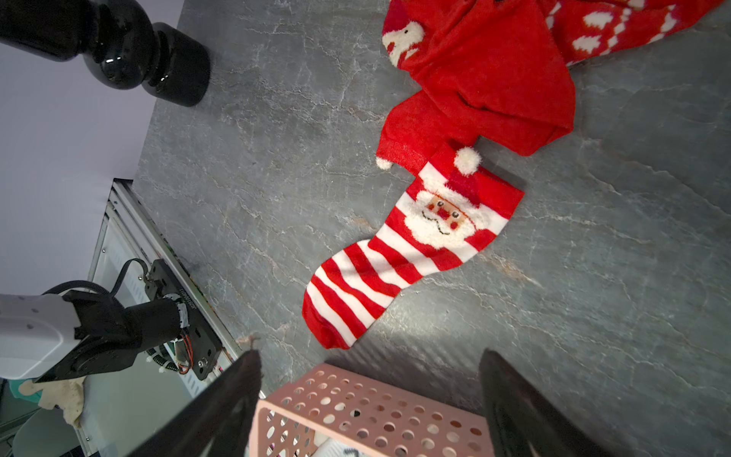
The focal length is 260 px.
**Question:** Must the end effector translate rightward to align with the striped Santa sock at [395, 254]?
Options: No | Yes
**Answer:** Yes

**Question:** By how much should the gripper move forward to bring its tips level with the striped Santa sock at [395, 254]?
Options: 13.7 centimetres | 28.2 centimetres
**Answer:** 13.7 centimetres

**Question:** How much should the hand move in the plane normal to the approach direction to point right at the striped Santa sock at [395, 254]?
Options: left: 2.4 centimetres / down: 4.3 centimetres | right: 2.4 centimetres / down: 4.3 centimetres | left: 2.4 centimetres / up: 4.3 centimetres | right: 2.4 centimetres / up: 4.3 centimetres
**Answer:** right: 2.4 centimetres / down: 4.3 centimetres

